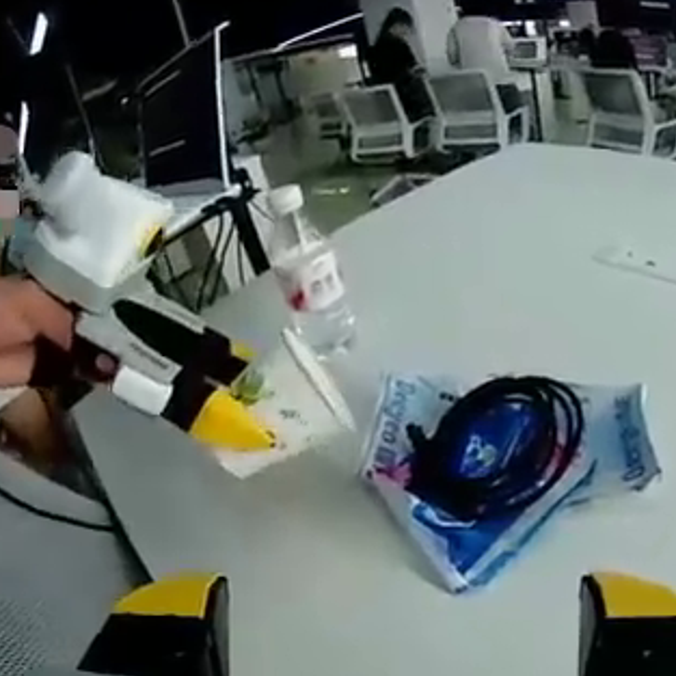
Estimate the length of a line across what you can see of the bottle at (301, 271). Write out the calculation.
Real size ≈ 5.5 cm
Edges: (279, 280), (336, 258)
Apparent size = sqrt((336 - 279)^2 + (280 - 258)^2) = 61 px
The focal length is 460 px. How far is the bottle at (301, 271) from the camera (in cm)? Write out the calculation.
Depth = focal length * real size / apparent size = 460 * 5.5 / 61 = 41.5 cm
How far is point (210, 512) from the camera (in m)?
0.33
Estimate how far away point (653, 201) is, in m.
0.64
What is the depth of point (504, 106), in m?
2.52
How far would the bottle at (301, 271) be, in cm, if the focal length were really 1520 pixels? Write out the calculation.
Depth = focal length * real size / apparent size = 1520 * 5.5 / 61 = 137.0 cm
